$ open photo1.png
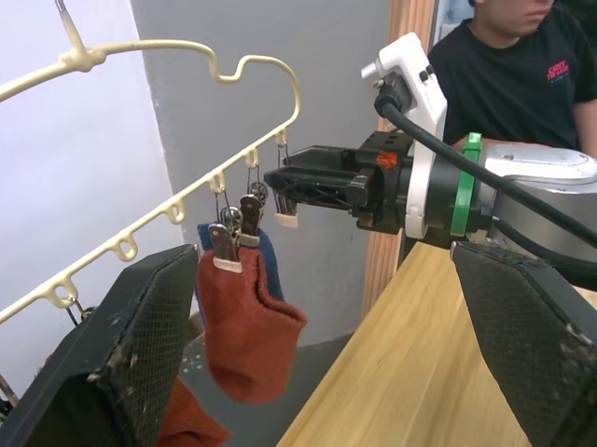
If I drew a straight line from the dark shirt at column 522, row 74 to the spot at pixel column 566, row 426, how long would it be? 1.031 m
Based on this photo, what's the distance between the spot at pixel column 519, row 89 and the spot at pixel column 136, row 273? 1.053 m
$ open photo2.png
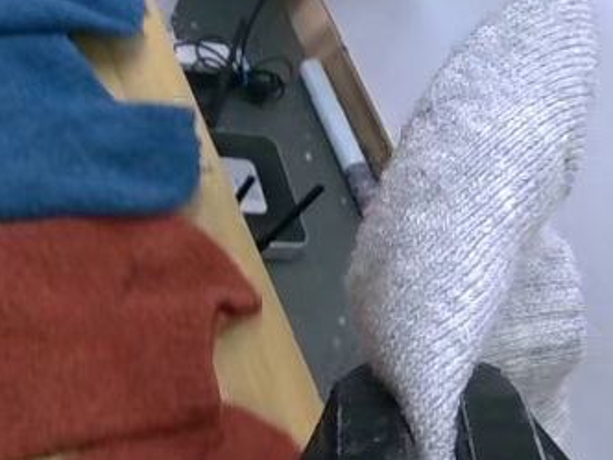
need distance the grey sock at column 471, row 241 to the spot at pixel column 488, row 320 0.009 m
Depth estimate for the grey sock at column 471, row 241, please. 0.083 m
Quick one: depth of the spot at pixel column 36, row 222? 0.269 m
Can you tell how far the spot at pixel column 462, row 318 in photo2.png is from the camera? 0.078 m
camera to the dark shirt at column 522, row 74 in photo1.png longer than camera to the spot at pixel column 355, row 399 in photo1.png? yes
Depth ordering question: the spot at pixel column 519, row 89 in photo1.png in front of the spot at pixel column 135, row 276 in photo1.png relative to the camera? no
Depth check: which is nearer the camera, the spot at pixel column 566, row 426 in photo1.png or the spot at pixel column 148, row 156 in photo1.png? the spot at pixel column 566, row 426 in photo1.png
